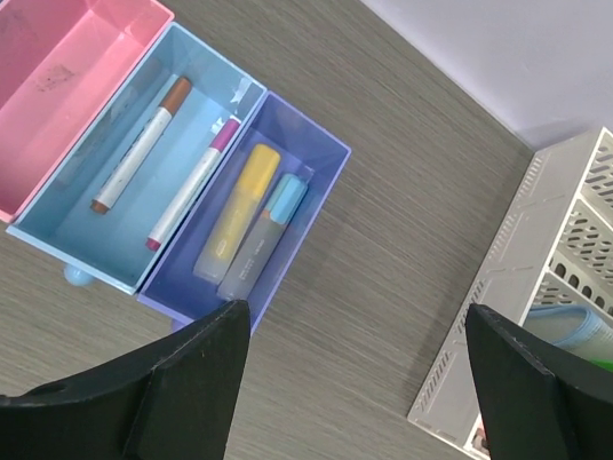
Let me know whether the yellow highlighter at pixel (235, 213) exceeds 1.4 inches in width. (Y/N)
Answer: N
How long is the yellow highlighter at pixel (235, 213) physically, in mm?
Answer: approximately 116 millimeters
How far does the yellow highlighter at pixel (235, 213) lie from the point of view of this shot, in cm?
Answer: approximately 34.9 centimeters
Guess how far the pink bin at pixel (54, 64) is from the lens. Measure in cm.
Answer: approximately 32.5 centimeters
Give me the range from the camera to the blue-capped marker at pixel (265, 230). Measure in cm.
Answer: approximately 36.0 centimeters
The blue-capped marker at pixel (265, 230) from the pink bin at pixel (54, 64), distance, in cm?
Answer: approximately 19.4 centimeters
